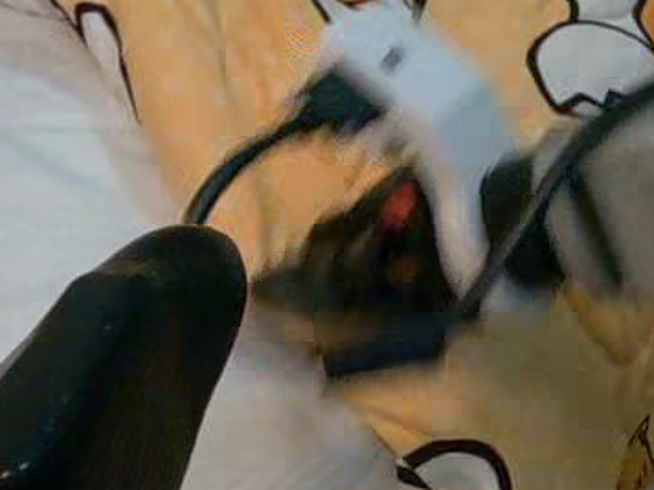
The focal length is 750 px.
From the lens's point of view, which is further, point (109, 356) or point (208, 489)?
point (208, 489)

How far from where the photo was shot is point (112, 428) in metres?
0.068

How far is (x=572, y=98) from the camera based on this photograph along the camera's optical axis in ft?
1.312

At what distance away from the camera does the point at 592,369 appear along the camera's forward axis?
0.367m

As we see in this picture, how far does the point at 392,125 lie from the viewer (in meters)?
0.253

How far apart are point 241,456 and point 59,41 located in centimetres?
29.1

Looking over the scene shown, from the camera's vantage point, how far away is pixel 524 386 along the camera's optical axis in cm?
30.6

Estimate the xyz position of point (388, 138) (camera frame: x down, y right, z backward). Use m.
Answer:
(-0.037, 0.022, -0.258)

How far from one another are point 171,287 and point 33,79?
39.5 cm

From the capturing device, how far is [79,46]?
0.456 m

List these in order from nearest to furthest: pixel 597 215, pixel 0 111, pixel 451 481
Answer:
pixel 597 215 < pixel 451 481 < pixel 0 111

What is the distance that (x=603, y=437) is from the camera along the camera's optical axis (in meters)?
0.388

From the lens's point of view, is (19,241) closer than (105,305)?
No

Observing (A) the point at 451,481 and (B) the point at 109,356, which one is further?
(A) the point at 451,481

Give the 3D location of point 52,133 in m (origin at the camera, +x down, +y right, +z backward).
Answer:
(-0.059, -0.141, -0.404)

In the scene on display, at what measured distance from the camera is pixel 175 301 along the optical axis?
3.21 inches

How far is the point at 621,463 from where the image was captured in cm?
42.8

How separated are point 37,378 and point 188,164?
29.7 centimetres

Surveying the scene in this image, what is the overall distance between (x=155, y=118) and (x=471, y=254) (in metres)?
0.191

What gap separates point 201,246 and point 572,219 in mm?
172

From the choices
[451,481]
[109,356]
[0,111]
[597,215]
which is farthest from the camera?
[0,111]

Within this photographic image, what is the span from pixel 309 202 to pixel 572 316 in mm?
136

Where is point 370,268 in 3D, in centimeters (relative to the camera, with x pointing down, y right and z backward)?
(0.9, 1.7, -28.0)
